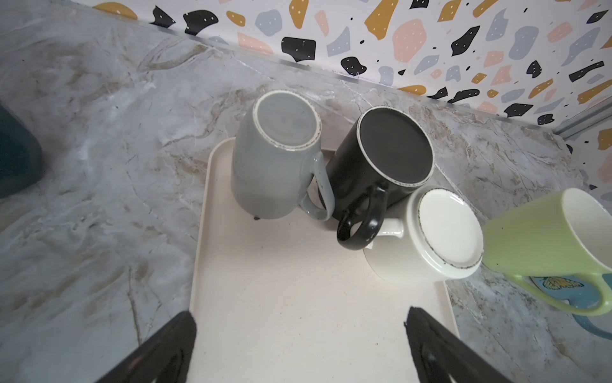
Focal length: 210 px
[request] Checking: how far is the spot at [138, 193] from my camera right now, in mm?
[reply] 208
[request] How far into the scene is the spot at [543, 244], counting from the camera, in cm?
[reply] 22.1
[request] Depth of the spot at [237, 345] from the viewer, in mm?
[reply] 183
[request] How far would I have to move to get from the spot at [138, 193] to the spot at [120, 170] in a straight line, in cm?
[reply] 3.0
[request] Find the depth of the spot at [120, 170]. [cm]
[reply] 21.1
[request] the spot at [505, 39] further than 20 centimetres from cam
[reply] Yep.
